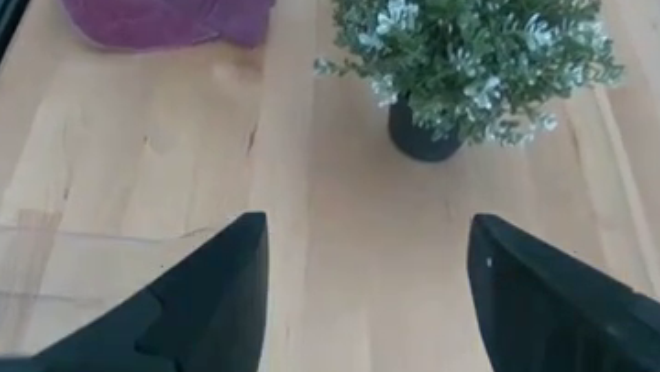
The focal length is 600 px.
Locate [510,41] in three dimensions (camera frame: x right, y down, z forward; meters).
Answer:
(0.110, -0.088, 0.363)

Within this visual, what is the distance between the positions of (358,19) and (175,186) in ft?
0.655

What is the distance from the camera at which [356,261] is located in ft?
1.501

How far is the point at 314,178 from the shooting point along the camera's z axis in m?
0.494

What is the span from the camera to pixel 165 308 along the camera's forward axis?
0.070m

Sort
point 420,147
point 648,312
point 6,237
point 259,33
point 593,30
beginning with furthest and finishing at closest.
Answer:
point 259,33 → point 420,147 → point 6,237 → point 593,30 → point 648,312

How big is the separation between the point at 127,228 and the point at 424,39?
25.9 centimetres

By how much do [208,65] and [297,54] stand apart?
0.283 ft

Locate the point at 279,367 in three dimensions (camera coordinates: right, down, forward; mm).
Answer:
(-34, 122, 408)

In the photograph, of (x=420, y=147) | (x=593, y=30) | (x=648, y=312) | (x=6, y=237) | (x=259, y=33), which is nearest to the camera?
(x=648, y=312)

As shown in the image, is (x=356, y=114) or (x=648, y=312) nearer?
(x=648, y=312)

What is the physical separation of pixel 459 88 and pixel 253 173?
18.9cm

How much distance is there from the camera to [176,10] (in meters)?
0.541

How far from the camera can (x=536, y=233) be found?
1.604 ft

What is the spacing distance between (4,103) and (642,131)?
57.6 centimetres

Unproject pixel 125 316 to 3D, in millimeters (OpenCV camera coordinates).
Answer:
(-24, 15, 69)

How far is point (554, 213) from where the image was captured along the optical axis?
19.71 inches

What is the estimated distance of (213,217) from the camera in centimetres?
46.4

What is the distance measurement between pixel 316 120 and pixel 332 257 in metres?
0.133

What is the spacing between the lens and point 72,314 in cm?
41.0

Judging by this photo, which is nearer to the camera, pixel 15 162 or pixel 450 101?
pixel 450 101

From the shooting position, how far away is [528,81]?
360 millimetres

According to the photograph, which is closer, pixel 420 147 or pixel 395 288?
pixel 395 288
